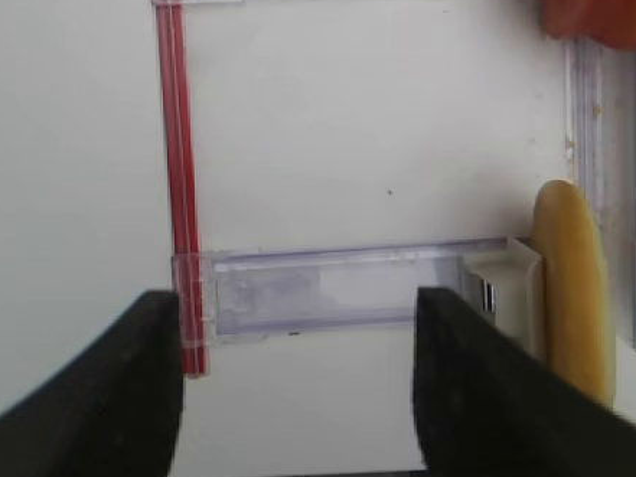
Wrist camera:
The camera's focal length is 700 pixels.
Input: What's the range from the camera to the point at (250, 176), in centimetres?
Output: 29.1 cm.
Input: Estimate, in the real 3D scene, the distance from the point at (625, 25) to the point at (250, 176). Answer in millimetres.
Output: 149 mm.
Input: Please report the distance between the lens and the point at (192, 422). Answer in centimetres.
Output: 31.1 cm.
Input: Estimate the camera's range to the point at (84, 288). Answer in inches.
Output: 11.7 in.
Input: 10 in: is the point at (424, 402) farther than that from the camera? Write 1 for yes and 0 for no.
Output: 0
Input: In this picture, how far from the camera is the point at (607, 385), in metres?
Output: 0.214 m.
